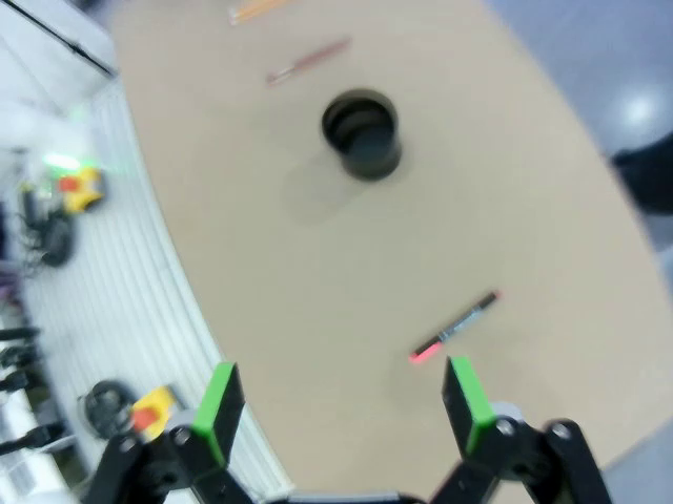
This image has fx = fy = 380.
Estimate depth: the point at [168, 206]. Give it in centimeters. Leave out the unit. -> 53.8
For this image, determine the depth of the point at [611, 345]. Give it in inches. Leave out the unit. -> 15.9
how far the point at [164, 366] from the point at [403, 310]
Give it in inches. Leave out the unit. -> 19.4
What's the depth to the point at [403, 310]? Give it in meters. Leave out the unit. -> 0.464
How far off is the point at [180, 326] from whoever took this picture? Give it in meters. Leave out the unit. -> 0.673
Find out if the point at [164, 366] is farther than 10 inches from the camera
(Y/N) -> Y.
